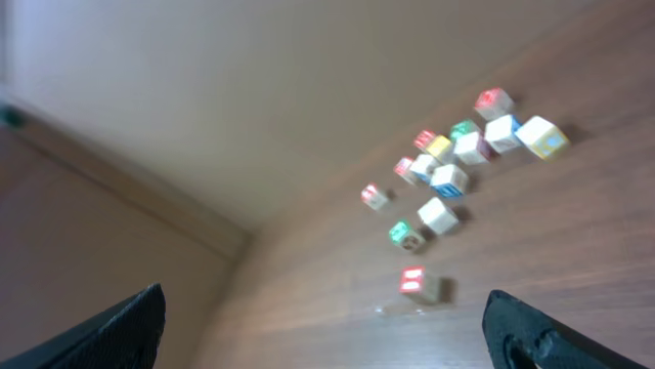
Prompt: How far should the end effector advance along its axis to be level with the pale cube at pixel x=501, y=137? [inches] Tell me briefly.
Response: Approximately 12.3 inches.

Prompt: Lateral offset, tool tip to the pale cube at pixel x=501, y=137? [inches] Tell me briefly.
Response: 8.3 inches right or so.

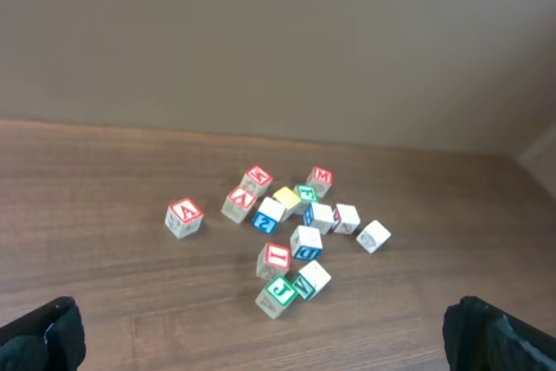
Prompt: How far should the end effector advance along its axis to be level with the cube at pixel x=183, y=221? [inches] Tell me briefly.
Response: Approximately 11.7 inches.

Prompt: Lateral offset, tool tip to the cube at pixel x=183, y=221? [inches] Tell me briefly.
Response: 3.8 inches left or so.

